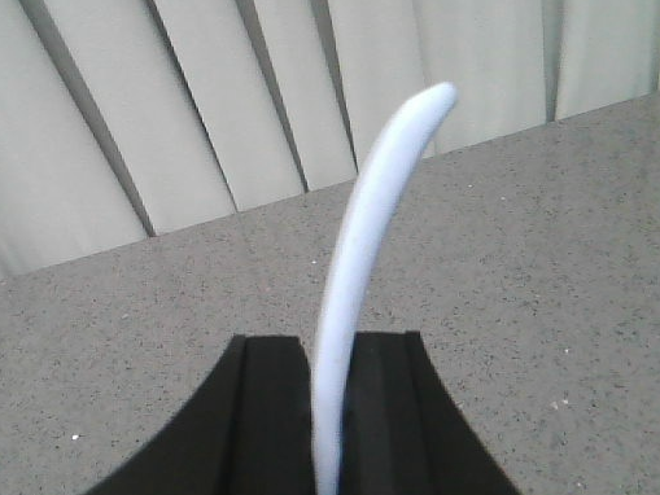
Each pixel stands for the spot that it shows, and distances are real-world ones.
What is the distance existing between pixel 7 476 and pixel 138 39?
379mm

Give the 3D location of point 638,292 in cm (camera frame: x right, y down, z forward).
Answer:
(24.2, 3.5, 51.2)

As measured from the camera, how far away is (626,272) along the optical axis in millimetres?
530

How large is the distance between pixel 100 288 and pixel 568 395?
1.483ft

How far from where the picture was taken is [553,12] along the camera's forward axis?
662 millimetres

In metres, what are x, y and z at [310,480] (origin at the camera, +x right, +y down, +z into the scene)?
(-0.002, 0.029, 0.083)

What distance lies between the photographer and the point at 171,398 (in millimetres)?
527

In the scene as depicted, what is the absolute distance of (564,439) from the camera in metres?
0.432

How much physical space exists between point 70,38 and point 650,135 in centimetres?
57.6

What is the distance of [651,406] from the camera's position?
437mm

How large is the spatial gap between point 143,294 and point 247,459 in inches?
22.79

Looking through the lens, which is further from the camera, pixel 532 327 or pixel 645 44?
pixel 645 44

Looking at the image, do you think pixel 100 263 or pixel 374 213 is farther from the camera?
pixel 100 263

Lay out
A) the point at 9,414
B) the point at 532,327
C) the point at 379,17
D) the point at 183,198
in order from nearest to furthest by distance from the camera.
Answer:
the point at 532,327, the point at 9,414, the point at 379,17, the point at 183,198

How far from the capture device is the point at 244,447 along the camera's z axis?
0.283 ft

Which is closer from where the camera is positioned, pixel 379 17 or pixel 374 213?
pixel 374 213

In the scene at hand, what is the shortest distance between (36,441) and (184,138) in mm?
305

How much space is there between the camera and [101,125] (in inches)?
25.17

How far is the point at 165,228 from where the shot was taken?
711mm

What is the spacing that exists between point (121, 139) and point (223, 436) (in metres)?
0.601

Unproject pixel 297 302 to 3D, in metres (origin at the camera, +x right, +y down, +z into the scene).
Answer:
(-0.029, 0.050, 0.585)

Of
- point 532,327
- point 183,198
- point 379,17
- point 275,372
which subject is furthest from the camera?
point 183,198

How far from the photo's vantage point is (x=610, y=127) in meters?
0.692
